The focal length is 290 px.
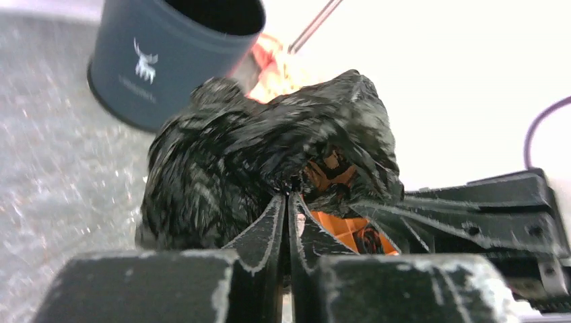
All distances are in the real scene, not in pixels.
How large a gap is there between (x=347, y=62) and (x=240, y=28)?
0.476 meters

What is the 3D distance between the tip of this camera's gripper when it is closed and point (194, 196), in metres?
0.053

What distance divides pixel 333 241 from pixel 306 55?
1.007 meters

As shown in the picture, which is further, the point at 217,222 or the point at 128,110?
the point at 128,110

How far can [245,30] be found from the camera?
0.508 m

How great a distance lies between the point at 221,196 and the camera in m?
0.162

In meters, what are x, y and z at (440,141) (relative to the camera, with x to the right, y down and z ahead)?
(0.394, -0.055, 0.757)

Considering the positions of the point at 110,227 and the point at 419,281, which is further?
the point at 110,227

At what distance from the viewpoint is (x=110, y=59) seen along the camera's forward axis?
17.56 inches

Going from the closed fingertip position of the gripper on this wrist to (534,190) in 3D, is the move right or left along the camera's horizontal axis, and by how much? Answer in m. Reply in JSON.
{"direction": "right", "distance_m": 0.160}

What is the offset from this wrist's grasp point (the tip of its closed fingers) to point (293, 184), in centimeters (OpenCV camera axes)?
(0.4, -0.7, 0.6)

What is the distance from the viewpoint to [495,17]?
63.5cm

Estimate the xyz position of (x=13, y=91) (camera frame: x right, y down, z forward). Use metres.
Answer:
(-0.428, -0.109, 0.445)

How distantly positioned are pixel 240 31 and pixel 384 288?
55.0cm

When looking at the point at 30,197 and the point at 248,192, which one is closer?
the point at 248,192

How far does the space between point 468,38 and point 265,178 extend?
738mm

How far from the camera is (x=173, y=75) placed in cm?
43.5

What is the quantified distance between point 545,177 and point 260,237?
0.208m

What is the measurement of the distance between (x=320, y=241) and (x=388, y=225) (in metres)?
0.155

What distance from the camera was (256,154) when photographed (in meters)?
0.159

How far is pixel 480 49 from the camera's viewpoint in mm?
664

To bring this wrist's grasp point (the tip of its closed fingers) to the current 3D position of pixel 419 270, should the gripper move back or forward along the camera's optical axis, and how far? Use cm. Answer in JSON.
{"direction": "back", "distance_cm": 11.7}

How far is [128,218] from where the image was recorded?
1.525 feet

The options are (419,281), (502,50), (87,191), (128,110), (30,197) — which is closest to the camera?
(419,281)

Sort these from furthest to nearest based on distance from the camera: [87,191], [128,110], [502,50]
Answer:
[502,50] → [128,110] → [87,191]

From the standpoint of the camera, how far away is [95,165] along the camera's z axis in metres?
0.470

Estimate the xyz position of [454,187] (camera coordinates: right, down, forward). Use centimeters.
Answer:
(11.8, 1.8, 20.8)
